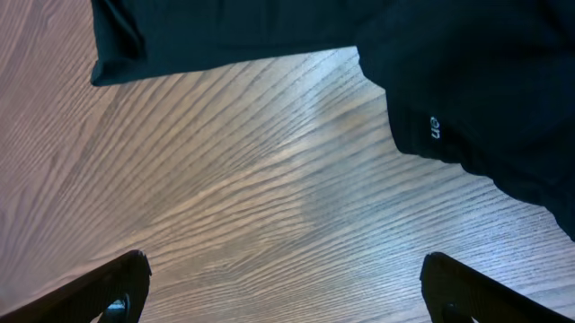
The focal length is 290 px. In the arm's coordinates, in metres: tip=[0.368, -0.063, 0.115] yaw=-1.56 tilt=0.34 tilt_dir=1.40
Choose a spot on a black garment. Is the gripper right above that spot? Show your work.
Black garment: at (468, 59)
Going straight down, the gripper lands at: (343, 149)
Error right in the image ≈ 0.056 m
Error up in the image ≈ 0.062 m
Image right, in the arm's axes = (cos(yaw), sin(yaw)) = (cos(-1.56), sin(-1.56)) = (0.011, -1.000)
Image up, in the arm's axes = (-sin(yaw), cos(yaw)) = (1.000, 0.011)
Move = error right × image right + error up × image up = 0.056 × (0.011, -1.000) + 0.062 × (1.000, 0.011) = (0.063, -0.055) m
Target = tip + move = (0.368, -0.063) + (0.063, -0.055) = (0.431, -0.118) m
Length of the move = √(0.063² + (-0.055)²) = 0.084 m
Lined up (within 0.02 m)? 0.084 ≥ 0.02, so no
